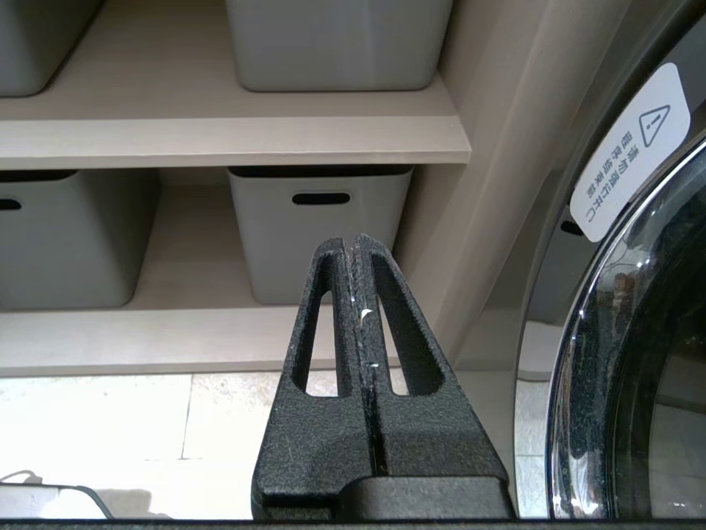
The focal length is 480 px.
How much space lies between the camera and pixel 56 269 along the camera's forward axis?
699 millimetres

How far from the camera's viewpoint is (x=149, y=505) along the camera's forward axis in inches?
25.01

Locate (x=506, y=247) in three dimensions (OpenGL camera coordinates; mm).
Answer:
(167, 20, -543)

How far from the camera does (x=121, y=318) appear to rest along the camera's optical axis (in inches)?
30.95

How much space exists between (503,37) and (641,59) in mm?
181

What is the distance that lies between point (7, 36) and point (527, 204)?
55.3cm

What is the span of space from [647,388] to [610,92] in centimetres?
18.2

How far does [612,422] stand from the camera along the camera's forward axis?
0.328m

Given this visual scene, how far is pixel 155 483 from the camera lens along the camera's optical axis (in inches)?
25.81

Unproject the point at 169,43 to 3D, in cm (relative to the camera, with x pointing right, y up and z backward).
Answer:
(-24.1, 29.0, -60.5)

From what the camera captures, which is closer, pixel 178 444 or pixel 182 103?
pixel 182 103

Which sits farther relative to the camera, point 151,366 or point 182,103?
point 151,366

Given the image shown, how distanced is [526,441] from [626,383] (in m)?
0.104

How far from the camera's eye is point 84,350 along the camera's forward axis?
742 mm

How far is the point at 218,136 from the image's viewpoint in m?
0.486

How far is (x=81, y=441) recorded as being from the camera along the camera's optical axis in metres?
0.682

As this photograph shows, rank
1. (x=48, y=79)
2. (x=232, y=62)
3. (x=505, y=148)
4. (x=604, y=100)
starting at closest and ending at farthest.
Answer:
1. (x=604, y=100)
2. (x=505, y=148)
3. (x=48, y=79)
4. (x=232, y=62)

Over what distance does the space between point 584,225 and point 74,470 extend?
0.718m

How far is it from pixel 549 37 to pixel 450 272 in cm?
28.3

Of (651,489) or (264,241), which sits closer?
(651,489)

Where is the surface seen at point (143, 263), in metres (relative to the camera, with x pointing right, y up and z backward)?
(-0.388, 0.003, -0.851)

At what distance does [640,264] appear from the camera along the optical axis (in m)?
0.285

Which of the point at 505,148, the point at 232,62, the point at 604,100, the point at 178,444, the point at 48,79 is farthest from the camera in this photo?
the point at 178,444
